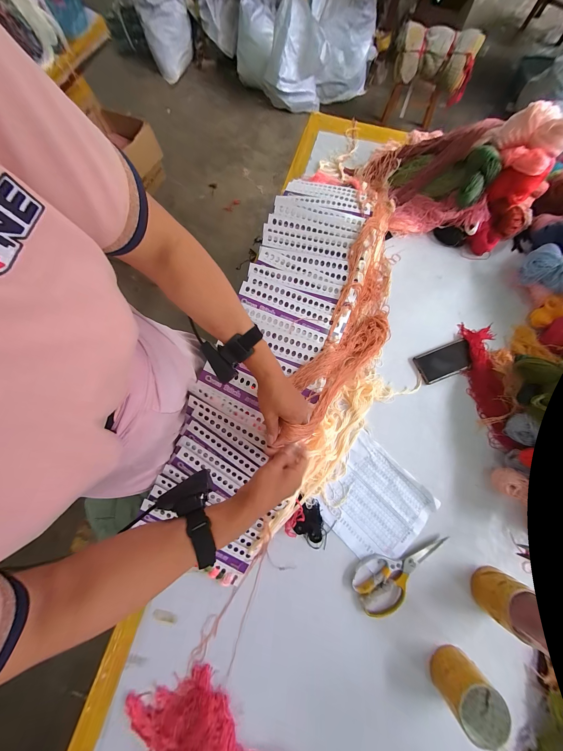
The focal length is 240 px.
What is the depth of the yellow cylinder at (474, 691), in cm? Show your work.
Opposite edges: (440, 646), (503, 745)
Real size parallel to the image plane: about 20.8 cm
Size in the image = sqrt((503 - 440)^2 + (745 - 646)^2) = 117 px
Distance from the camera = focal length * real size / size in the image = 240 * 20.8 / 117 = 42.7 cm
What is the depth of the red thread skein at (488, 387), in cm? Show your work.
Opposite edges: (470, 329), (505, 451)
Real size parallel to the image plane: about 30.7 cm
Size in the image = sqrt((505 - 470)^2 + (451 - 329)^2) = 127 px
Distance from the camera = focal length * real size / size in the image = 240 * 30.7 / 127 = 58.0 cm
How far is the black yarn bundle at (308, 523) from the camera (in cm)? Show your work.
Opposite edges: (315, 502), (315, 546)
Real size parallel to the image plane: about 9.4 cm
Size in the image = 546 - 502 = 44 px
Distance from the camera = focal length * real size / size in the image = 240 * 9.4 / 44 = 51.3 cm
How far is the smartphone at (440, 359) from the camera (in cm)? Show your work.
Opposite edges: (416, 370), (469, 349)
Real size parallel to the image plane: about 14.3 cm
Size in the image = sqrt((469 - 416)^2 + (370 - 349)^2) = 57 px
Distance from the camera = focal length * real size / size in the image = 240 * 14.3 / 57 = 60.2 cm
